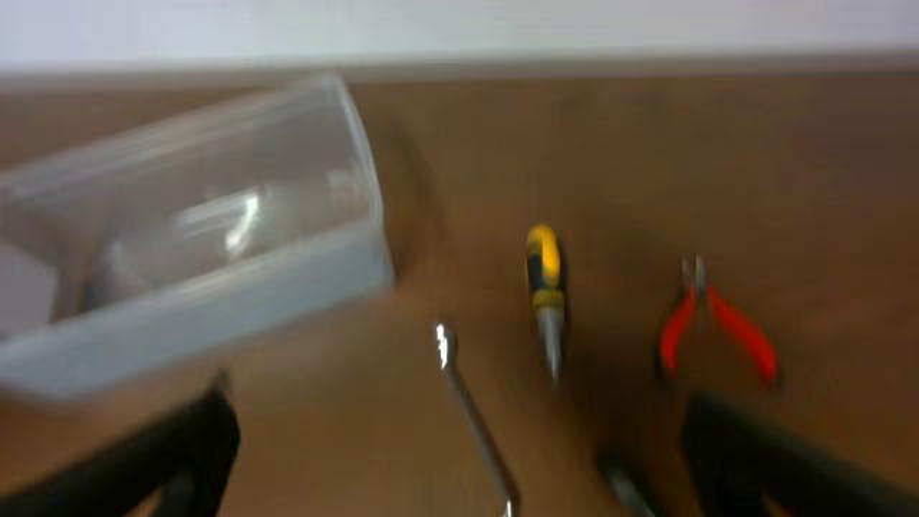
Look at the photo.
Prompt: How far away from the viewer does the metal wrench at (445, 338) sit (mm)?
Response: roughly 369 millimetres

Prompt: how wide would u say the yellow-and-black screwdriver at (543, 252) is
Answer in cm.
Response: roughly 2.6 centimetres

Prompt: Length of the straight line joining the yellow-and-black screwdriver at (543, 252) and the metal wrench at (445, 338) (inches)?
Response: roughly 4.1 inches

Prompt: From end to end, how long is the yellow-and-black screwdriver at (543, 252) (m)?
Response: roughly 0.119 metres

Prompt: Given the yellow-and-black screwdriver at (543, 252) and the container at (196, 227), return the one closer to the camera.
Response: the yellow-and-black screwdriver

